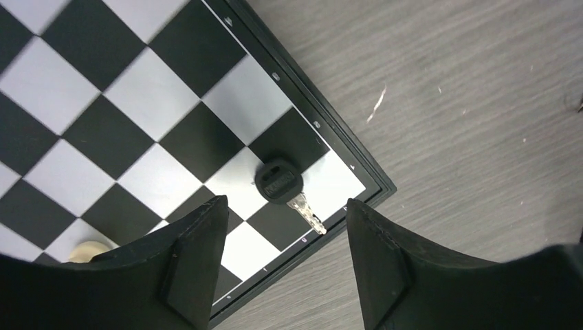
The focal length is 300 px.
Tell me: right or left, which direction moves the gripper away from the chessboard at (159, 96)?
right

Compared with the chessboard at (159, 96), is the key at (278, 177) further right or left in the photo?
right

Within the camera frame, is the chessboard at (159, 96) situated up or down from the key at (278, 177)?
up

